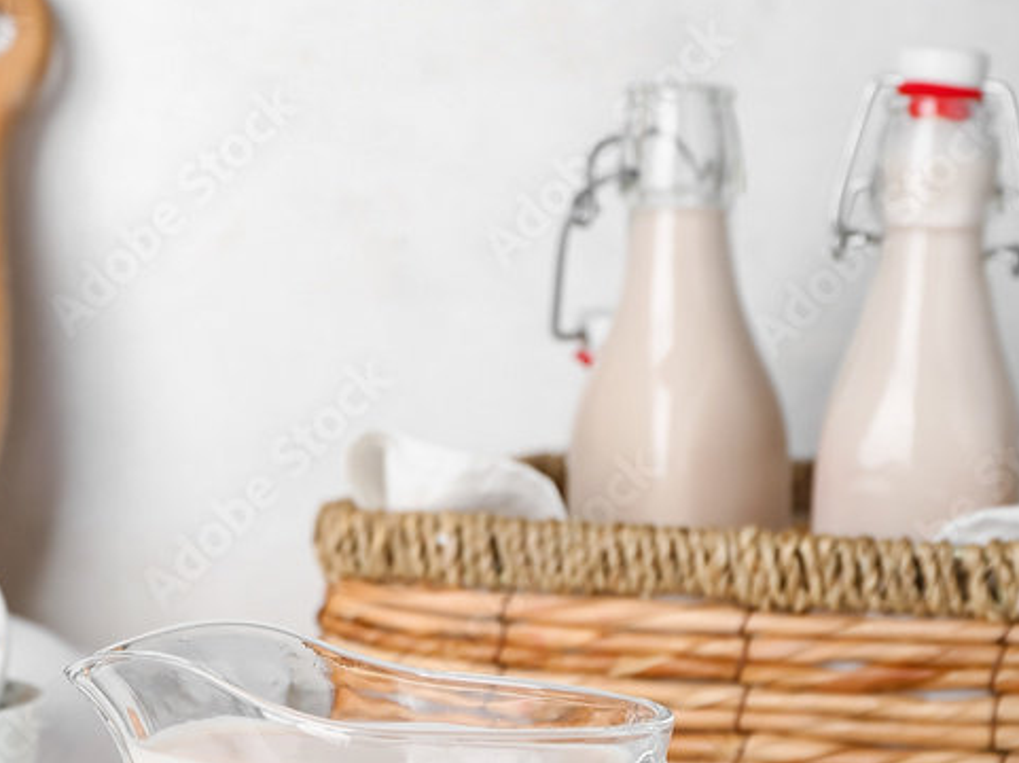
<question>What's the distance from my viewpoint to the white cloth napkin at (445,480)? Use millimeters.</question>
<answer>952 millimeters</answer>
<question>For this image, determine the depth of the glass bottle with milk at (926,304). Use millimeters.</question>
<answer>945 millimeters</answer>
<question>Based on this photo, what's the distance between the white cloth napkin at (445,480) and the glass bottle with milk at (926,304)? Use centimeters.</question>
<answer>16.5 centimeters</answer>
